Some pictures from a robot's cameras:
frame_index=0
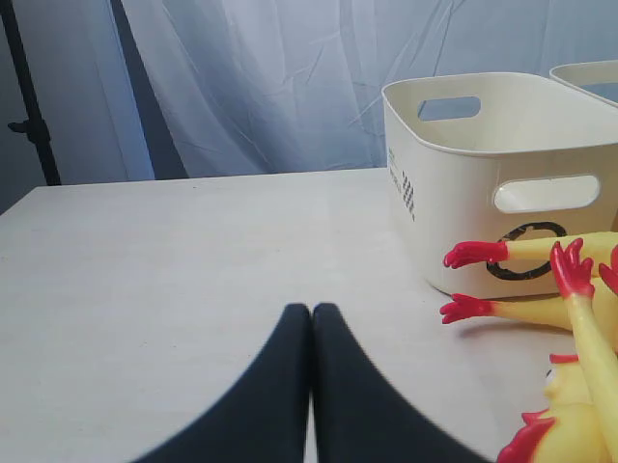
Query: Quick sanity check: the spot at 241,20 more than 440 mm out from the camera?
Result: yes
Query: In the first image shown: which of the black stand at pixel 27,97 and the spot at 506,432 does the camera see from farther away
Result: the black stand at pixel 27,97
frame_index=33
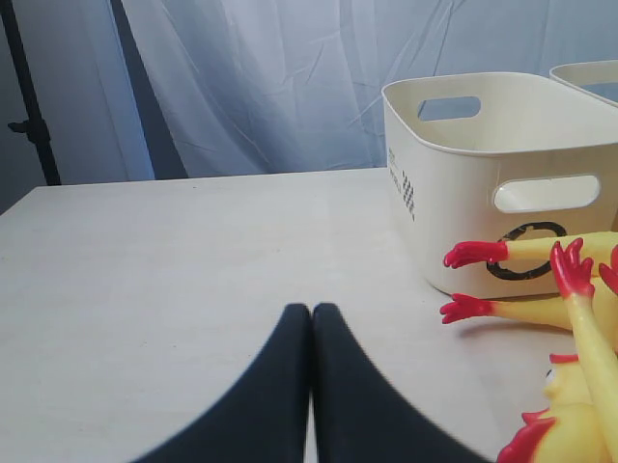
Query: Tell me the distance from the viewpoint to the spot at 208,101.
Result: ~890 mm
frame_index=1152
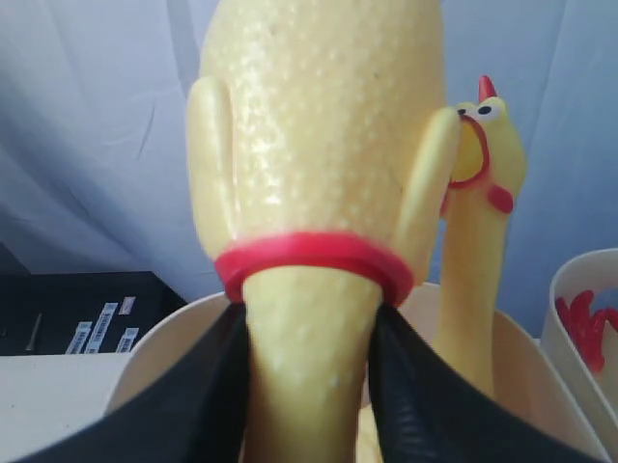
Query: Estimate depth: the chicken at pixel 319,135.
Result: ~86 mm
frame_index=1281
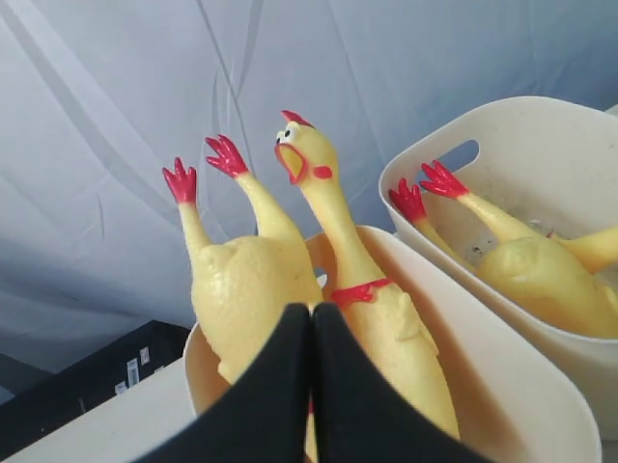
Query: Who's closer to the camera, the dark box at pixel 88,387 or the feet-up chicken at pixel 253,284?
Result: the feet-up chicken
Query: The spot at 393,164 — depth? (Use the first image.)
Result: ~484 mm
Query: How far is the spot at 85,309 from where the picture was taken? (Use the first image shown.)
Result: ~449 mm
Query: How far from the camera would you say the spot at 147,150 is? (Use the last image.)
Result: ~547 mm
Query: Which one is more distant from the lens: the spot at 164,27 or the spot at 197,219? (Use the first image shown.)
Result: the spot at 164,27
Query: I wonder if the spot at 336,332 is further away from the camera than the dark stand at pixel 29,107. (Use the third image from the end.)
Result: no
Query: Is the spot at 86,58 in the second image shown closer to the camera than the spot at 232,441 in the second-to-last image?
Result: no
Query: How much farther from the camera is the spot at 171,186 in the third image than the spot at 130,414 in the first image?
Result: 145 mm
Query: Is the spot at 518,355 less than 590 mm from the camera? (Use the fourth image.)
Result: yes
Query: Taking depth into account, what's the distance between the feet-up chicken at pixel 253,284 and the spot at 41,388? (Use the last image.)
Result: ~788 mm
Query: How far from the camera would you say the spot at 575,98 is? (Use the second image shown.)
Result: ~451 mm
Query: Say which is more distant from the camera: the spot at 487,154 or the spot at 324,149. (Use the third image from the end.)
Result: the spot at 324,149
